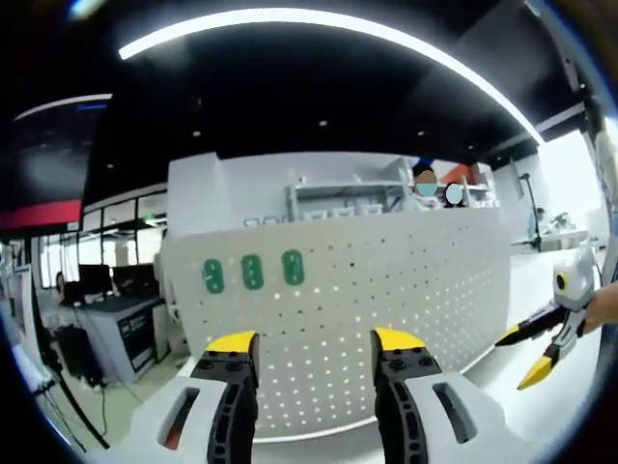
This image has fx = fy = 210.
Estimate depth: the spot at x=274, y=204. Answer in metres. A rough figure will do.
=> 2.7 m
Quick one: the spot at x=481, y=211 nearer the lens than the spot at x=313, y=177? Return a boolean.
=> True
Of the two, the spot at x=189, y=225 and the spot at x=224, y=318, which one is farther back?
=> The spot at x=189, y=225
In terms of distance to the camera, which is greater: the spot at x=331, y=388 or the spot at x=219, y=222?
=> The spot at x=219, y=222
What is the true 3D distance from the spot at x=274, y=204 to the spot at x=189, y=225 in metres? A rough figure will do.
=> 1.2 m
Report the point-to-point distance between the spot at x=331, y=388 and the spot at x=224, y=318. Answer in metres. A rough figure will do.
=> 0.2 m
